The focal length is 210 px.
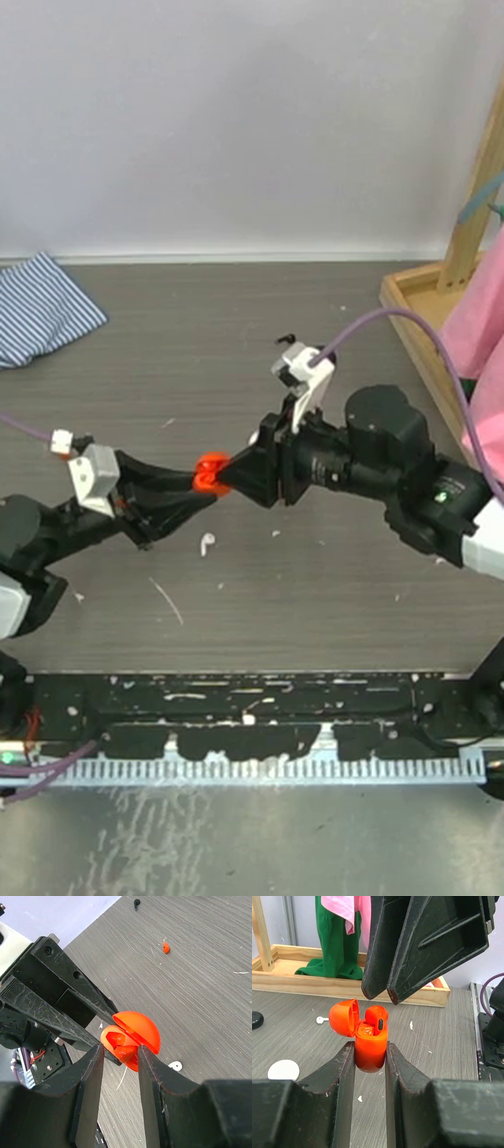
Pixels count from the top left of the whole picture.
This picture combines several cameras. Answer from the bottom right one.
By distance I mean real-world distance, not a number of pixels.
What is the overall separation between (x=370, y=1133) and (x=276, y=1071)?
0.590 feet

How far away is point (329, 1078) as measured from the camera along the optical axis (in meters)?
0.081

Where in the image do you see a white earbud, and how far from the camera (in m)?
(322, 1020), 0.475 m

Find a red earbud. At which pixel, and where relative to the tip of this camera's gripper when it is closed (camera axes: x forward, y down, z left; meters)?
(376, 1015), offset (-0.024, -0.021, -0.006)

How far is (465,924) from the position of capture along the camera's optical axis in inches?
5.36

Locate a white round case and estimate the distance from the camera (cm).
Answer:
(284, 1069), 33.8 cm

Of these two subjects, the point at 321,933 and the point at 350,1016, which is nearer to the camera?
the point at 350,1016

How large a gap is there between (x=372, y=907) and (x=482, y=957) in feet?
2.164

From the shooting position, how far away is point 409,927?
12.3 cm

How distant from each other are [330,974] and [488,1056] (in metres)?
0.421

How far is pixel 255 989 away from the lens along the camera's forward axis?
550 millimetres

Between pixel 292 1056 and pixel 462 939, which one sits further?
pixel 292 1056

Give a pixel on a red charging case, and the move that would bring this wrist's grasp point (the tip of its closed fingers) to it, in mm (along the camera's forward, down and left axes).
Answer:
(371, 1053), offset (-25, 2, -3)

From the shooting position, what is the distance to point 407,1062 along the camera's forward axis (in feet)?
0.341

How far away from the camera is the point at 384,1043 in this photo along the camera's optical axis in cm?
12.5

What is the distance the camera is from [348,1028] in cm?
12.0

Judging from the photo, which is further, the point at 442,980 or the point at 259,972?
the point at 442,980

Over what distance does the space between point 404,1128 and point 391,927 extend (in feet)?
0.446

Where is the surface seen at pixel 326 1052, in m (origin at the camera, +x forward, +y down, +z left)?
(0.399, 0.060, 0.100)

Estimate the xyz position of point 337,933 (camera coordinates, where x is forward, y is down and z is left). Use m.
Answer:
(0.479, -0.208, 0.097)

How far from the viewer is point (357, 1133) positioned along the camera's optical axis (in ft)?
0.933
